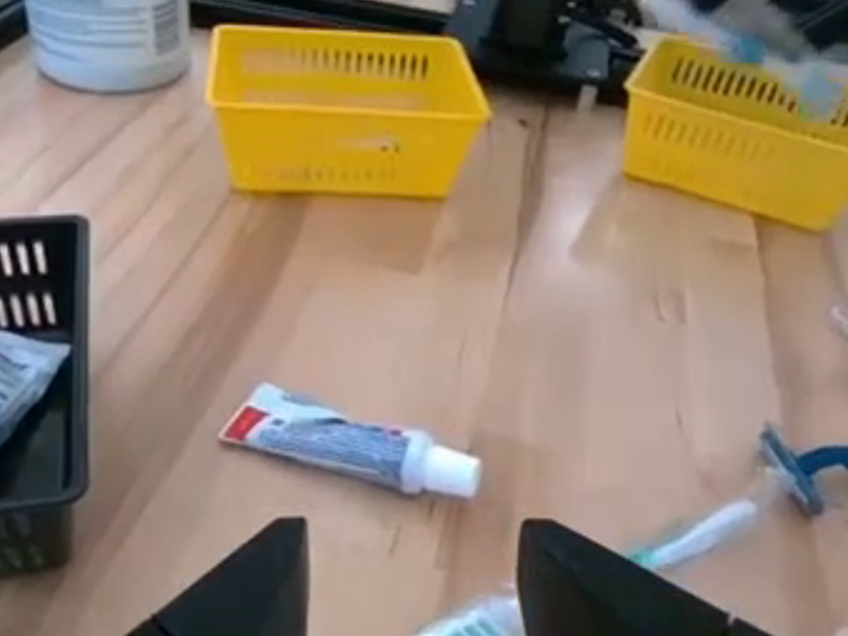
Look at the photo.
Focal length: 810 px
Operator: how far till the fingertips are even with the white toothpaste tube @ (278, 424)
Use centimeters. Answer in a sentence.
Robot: For the fingertips to be even with the white toothpaste tube @ (278, 424), the arm must advance 21 centimeters.
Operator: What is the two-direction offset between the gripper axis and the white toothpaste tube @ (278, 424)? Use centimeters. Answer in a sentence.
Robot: The in-plane displacement from the gripper axis to the white toothpaste tube @ (278, 424) amounts to 4 centimeters left and 6 centimeters down.
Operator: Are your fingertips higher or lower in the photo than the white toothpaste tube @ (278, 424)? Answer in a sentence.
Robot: The fingertips are lower in the photo.
